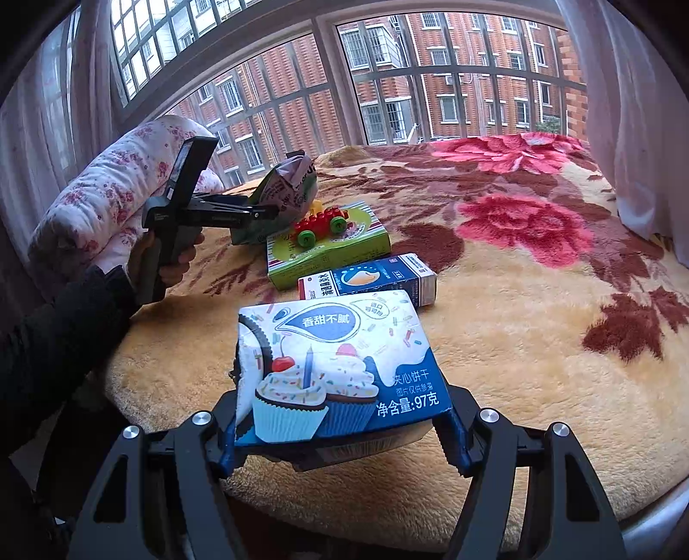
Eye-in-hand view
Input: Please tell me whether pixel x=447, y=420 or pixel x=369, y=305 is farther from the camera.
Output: pixel x=369, y=305
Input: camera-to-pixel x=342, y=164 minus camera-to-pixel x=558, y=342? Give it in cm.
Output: 41.8
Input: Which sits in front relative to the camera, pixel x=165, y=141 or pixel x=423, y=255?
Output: pixel x=423, y=255
